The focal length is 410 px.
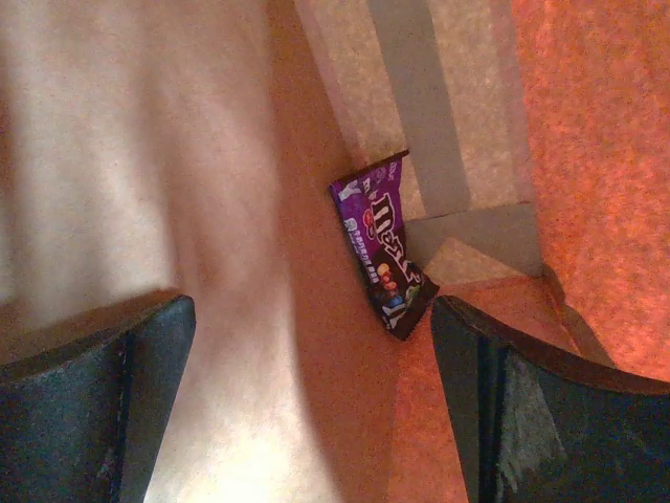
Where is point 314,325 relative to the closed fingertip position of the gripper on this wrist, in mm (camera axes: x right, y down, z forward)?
(-3, 20, 71)

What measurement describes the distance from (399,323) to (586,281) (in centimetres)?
12.2

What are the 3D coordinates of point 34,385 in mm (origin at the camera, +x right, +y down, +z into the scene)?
(-51, 22, 68)

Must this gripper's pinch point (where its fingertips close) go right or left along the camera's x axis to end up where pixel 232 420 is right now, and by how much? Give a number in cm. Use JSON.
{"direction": "left", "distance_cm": 3.2}

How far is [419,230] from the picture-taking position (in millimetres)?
306

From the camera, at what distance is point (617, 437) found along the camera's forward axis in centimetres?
5.7

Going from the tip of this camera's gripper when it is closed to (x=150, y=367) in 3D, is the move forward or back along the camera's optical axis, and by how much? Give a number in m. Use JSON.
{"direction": "back", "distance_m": 0.038}

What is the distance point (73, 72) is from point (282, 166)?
0.101 metres

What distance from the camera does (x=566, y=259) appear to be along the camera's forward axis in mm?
255

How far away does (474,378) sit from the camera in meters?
0.107

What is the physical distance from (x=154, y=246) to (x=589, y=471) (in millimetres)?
131

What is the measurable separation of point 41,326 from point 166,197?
0.186 ft

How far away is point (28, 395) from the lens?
0.218 feet

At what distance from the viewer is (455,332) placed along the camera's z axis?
4.78 inches

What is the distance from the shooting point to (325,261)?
237mm

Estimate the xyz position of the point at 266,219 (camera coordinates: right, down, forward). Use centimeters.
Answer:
(-3.2, -1.7, 19.2)

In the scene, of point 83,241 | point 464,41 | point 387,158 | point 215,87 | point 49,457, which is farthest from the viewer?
point 387,158

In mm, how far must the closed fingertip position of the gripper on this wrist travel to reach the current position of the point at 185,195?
61

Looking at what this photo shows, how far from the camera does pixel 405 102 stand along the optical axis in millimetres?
248

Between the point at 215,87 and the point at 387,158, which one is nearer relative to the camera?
the point at 215,87

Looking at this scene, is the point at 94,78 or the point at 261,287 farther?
the point at 261,287

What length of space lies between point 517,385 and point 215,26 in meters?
0.174

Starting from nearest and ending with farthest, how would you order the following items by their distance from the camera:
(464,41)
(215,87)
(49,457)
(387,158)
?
(49,457), (215,87), (464,41), (387,158)

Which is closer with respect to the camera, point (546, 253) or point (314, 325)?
point (314, 325)

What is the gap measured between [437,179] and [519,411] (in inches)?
8.42

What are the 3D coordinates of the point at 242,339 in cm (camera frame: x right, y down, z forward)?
(-3.9, 3.5, 17.1)

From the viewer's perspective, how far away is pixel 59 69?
11.5cm
